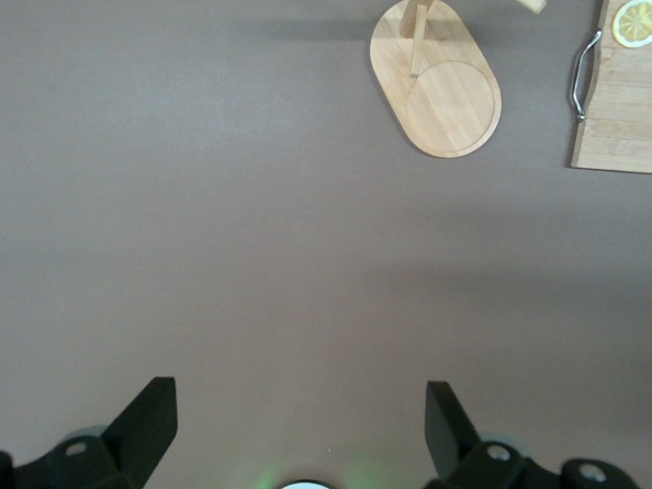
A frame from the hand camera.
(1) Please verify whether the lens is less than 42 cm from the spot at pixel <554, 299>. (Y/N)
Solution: N
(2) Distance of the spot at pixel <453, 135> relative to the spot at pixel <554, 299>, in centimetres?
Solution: 29.3
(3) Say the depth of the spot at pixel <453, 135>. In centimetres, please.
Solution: 58.4
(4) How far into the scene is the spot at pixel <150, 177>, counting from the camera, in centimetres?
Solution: 62.6
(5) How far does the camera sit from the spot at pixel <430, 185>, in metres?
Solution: 0.609
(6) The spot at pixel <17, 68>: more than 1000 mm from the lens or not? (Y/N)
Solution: N
